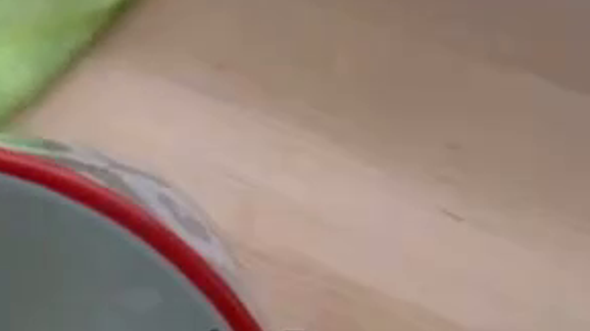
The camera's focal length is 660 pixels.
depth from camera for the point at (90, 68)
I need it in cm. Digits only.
26.9
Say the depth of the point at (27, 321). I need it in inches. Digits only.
4.0
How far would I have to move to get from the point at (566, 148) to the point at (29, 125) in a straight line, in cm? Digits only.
20.6
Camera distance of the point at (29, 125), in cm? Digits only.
26.6
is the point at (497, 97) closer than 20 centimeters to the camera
No.
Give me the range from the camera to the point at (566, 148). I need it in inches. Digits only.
10.0
